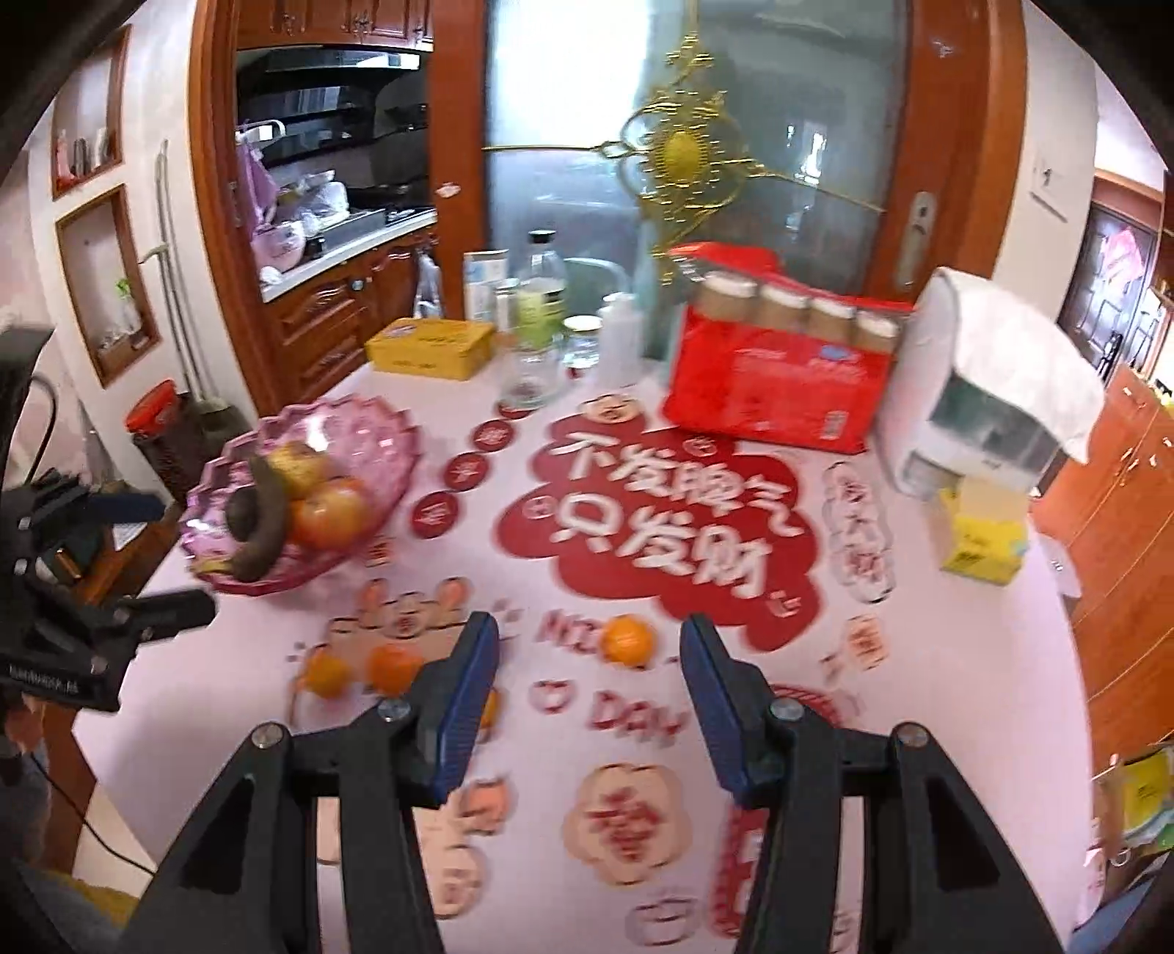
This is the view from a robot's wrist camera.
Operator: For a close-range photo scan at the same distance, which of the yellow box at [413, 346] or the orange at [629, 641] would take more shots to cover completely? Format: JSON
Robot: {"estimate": "the yellow box"}
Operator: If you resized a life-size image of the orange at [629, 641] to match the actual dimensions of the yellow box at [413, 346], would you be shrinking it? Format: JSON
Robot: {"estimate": "no"}
